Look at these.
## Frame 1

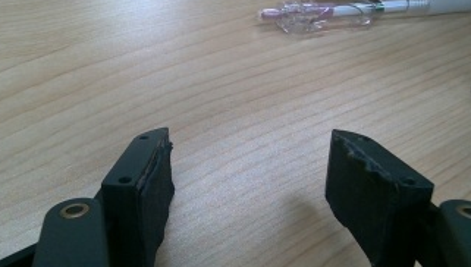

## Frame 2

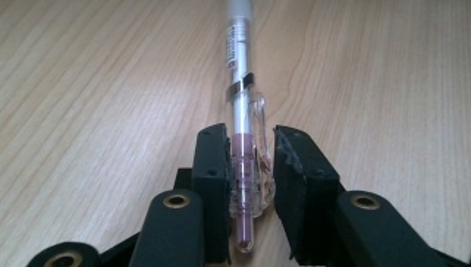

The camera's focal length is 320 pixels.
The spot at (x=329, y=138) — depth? About 0.128 m
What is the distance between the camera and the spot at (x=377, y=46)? About 0.162 m
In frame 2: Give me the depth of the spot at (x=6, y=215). About 0.092 m
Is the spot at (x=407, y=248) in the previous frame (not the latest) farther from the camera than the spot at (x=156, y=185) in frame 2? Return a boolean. False
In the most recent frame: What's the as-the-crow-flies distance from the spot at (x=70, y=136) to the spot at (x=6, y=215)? About 0.032 m
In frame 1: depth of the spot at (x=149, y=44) About 0.139 m
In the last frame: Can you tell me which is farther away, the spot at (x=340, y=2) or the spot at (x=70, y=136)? The spot at (x=340, y=2)
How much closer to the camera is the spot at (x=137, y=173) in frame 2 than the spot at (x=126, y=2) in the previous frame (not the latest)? 0.046 m
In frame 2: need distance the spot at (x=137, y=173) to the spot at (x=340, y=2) About 0.141 m
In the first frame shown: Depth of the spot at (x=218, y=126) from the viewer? About 0.122 m
